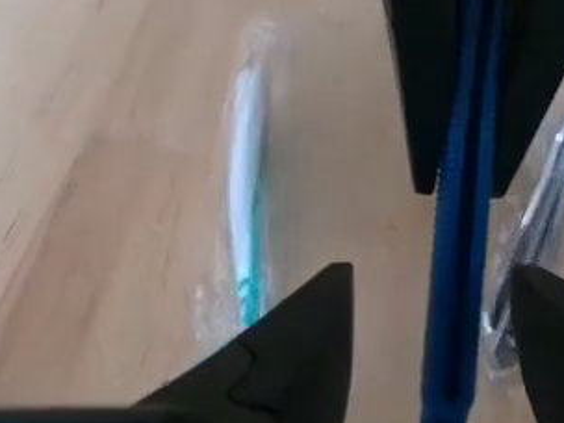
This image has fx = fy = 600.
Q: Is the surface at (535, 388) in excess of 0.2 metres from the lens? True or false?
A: false
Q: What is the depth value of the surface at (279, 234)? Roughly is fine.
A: Looks like 17 centimetres.
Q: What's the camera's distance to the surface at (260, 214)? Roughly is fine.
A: Maybe 17 centimetres.
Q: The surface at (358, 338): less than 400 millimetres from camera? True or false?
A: true
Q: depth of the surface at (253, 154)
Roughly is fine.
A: 17 centimetres from the camera.
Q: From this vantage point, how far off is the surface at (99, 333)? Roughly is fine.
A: Maybe 16 centimetres.
